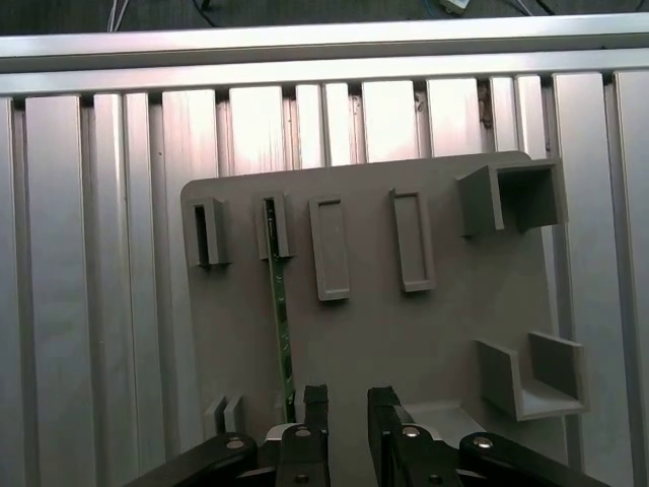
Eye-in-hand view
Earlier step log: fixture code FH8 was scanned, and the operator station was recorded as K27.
<question>Distance of the spot at 135,171 relative to the point at 447,335? Answer in millimeters. Reply in plain English.</question>
<answer>That's roughly 206 millimeters.</answer>
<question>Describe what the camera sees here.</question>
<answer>A flat grey board with several raised slots and holders rests on a ribbed silver metal surface. A thin green strip, which looks like a circuit board seen edge-on, stands in one of the slots. Two black gripper fingers reach in from the bottom, and a few cables lie on the dark area at the top.</answer>
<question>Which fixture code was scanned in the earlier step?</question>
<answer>The fixture code scanned was FH8.</answer>
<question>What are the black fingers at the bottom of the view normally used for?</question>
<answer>Gripping and holding objects</answer>
<question>What's the camera's distance to the spot at 135,171? Answer in millimeters. Reply in plain English.</question>
<answer>About 236 millimeters.</answer>
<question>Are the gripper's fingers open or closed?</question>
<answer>Open</answer>
